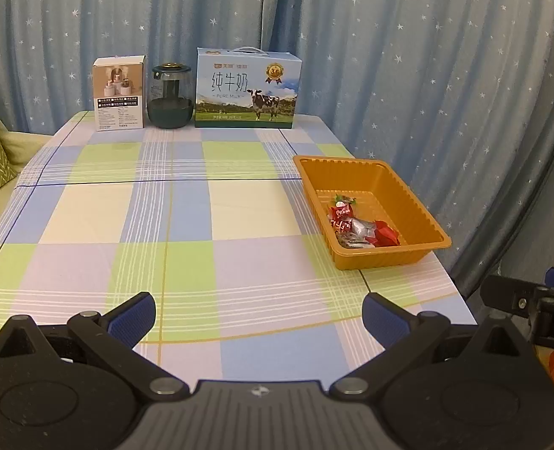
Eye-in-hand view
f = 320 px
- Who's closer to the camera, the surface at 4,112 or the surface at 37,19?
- The surface at 37,19 is closest.
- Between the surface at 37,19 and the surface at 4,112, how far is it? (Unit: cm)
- I get 51.0 cm.
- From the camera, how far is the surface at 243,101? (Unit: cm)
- The surface at 243,101 sits about 79.2 cm away.
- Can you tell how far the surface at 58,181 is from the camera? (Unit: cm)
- It's roughly 53.5 cm from the lens.
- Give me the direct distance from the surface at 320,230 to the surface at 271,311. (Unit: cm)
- Somewhere around 19.3 cm.
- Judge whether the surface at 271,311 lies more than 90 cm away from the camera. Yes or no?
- no
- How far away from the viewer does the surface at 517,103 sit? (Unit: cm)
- Maybe 85.7 cm.
